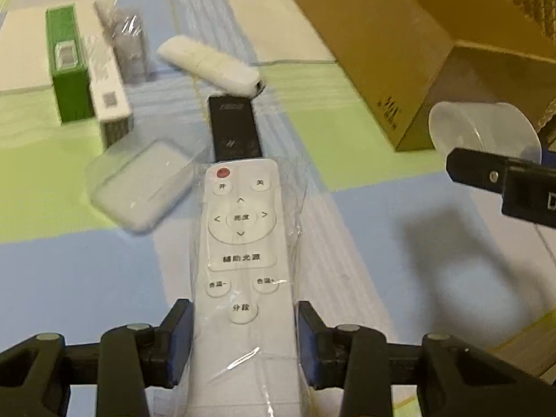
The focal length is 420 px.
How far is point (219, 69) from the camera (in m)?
0.378
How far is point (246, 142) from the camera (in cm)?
32.8
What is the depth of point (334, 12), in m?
0.428
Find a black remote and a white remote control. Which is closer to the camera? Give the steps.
Black remote: at (234, 131), depth ≈ 33.2 cm
White remote control: at (185, 53), depth ≈ 38.6 cm
Compare the depths: 33.2 < 38.6
Answer: black remote
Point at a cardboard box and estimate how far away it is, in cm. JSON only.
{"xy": [414, 26], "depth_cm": 30.9}
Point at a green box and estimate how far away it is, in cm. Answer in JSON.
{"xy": [68, 68], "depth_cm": 29.3}
